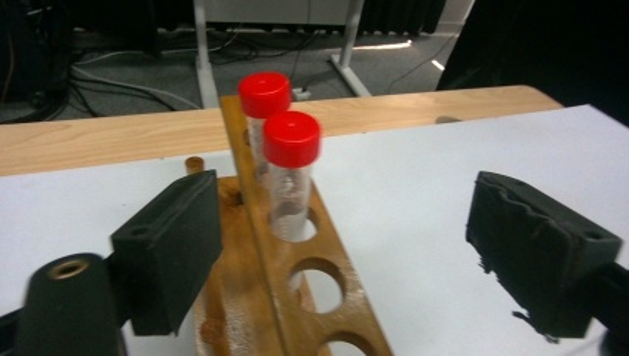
Let's figure out how wide the red screw cap seen at (x=291, y=128) is. Report lengths in centimeters. Format: JSON
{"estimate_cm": 1.9}

how far between the red screw cap seen at (x=291, y=128) and the wooden test-tube rack seen at (x=260, y=322)
Report lengths in centimeters. Format: JSON
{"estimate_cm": 11.9}

Of the two, the red screw cap seen at (x=291, y=128) and the wooden test-tube rack seen at (x=260, y=322), which is closest to the camera? Format: JSON
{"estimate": "red screw cap"}

